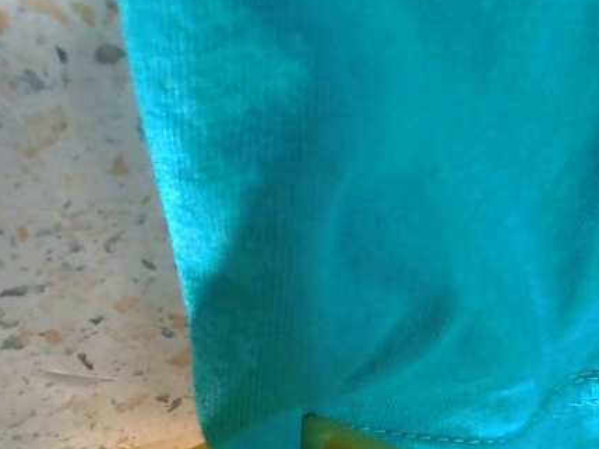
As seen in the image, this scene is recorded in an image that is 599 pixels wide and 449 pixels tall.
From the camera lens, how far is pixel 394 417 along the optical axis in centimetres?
9.6

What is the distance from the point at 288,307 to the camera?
68mm

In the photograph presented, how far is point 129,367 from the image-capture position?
7.0cm

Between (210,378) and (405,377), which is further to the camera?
(405,377)

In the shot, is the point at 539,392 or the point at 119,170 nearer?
the point at 119,170

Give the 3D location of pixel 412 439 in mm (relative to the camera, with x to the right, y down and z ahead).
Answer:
(21, 41, 101)

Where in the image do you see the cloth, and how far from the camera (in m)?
(425,195), 0.077 m

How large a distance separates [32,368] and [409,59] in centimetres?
5.8

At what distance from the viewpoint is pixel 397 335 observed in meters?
0.086

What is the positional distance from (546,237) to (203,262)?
0.065 meters

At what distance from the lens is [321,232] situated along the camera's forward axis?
0.066 metres

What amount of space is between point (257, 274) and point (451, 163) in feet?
0.106

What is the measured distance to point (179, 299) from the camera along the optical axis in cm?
6.9

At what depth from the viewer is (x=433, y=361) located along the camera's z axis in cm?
9.3

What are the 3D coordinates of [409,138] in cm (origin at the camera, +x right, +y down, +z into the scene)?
(1.4, -1.1, 7.0)

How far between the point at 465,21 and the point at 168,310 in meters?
0.051

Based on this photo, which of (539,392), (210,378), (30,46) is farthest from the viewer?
(539,392)

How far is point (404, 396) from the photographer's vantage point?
95 mm
